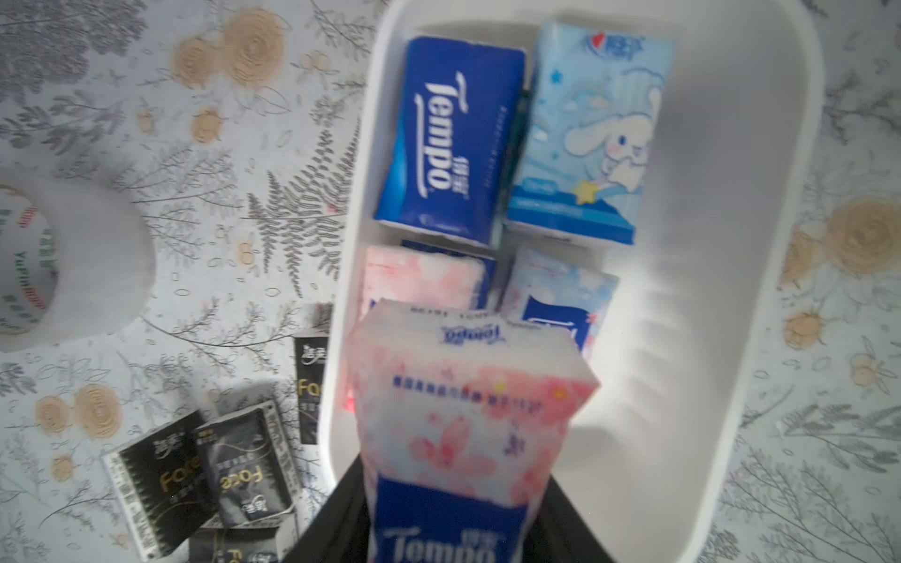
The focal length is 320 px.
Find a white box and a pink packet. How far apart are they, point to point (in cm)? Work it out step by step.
White box: at (730, 292), depth ≈ 12.9 cm
Pink packet: at (468, 405), depth ≈ 6.1 cm
Gap in the image plane ≈ 11.4 cm
Depth gap = 12.9 − 6.1 = 6.8 cm
Total distance = √(gap in the image plane² + depth gap²) = √(11.4² + 6.8²) = 13.3 cm
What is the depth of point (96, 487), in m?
0.237
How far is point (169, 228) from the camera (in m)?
0.214
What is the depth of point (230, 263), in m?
0.211
